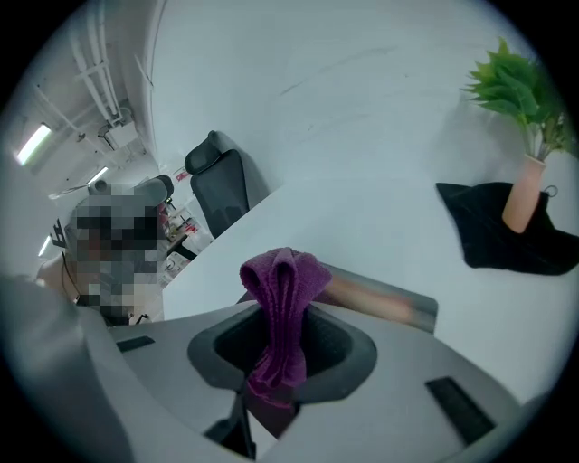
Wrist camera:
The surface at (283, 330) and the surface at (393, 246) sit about 19.2 centimeters from each other.
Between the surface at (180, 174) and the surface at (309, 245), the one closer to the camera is the surface at (309, 245).
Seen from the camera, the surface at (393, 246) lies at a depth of 17.6 centimeters.
